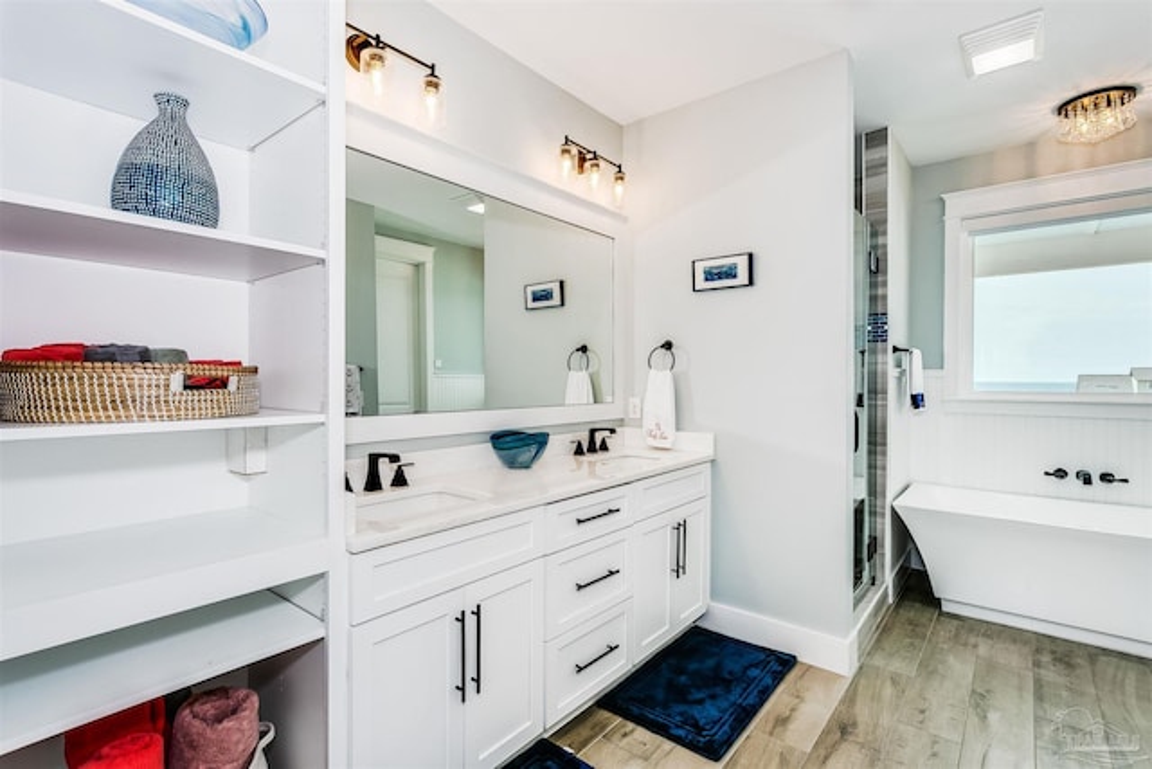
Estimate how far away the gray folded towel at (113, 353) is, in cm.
111.5
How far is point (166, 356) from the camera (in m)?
1.204
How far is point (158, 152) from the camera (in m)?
1.173
